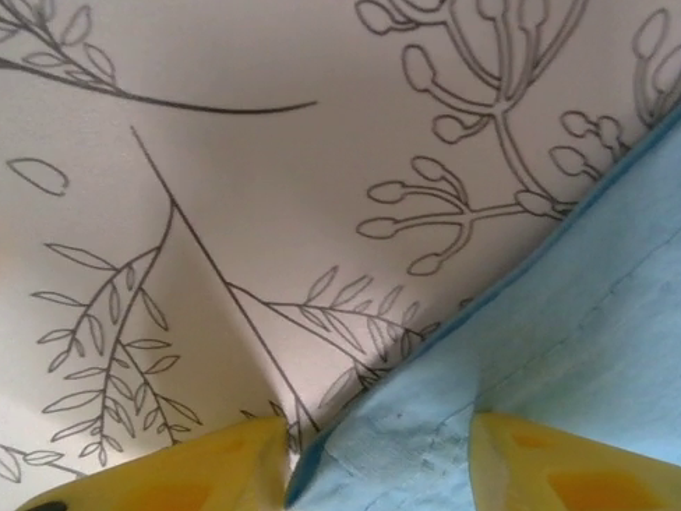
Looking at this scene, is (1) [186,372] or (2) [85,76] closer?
(2) [85,76]

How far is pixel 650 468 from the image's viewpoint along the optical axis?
0.068m

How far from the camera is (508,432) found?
0.080 meters

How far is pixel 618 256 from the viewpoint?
0.078 metres

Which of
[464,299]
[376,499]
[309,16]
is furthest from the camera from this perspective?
[376,499]

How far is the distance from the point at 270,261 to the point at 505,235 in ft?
0.109

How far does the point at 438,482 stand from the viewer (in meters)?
0.100

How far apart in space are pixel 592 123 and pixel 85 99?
6.2cm

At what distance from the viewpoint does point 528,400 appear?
9.2 centimetres

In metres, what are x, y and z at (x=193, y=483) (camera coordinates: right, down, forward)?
(-0.019, 0.030, 0.073)

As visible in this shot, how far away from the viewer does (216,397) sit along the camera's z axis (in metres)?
0.089

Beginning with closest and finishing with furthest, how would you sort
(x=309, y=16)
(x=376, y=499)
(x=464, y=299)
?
(x=309, y=16), (x=464, y=299), (x=376, y=499)

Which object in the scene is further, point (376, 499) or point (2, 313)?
point (376, 499)

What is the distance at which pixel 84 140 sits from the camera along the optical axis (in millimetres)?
67

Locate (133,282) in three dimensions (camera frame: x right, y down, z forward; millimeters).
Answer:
(-29, 4, 78)

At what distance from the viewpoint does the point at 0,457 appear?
0.094 meters

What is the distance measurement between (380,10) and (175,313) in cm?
5.0

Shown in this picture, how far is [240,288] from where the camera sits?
0.079m

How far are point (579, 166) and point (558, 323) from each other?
0.084ft

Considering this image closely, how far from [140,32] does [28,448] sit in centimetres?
7.2

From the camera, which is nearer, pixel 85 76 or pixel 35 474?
pixel 85 76

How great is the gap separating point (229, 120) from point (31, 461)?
70 millimetres

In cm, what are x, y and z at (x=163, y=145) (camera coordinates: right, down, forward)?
(-2.2, -1.4, 6.8)
